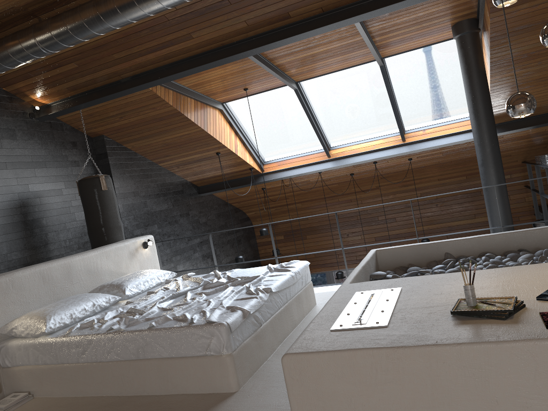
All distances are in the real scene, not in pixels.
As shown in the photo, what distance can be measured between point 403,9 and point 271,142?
3.72 m

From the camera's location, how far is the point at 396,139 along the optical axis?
316 inches

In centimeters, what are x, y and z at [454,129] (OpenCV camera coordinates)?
(292, -122, 766)

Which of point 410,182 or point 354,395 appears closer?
point 354,395

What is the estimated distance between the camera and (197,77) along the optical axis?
6420mm

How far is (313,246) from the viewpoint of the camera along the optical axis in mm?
10988

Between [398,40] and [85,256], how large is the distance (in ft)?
15.2

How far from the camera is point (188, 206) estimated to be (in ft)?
29.3

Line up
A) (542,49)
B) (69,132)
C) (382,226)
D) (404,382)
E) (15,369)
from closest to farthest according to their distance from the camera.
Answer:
1. (404,382)
2. (15,369)
3. (542,49)
4. (69,132)
5. (382,226)

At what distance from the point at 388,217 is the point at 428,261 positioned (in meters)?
5.97

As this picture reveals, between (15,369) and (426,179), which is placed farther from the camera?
(426,179)

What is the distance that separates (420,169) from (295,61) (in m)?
3.95

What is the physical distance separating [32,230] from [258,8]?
149 inches

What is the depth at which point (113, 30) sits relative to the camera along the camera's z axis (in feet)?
14.6

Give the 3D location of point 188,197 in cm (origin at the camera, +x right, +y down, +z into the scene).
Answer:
(-162, -14, 896)

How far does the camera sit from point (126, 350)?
124 inches

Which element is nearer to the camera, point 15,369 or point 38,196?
point 15,369

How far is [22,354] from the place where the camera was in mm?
3489

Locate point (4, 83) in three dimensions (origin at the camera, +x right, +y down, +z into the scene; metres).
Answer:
(-3.23, -1.45, 5.69)

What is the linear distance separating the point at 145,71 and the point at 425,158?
5.28 metres

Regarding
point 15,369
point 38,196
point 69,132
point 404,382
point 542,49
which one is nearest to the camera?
point 404,382

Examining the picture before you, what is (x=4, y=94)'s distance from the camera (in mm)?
5799

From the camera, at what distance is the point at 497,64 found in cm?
585
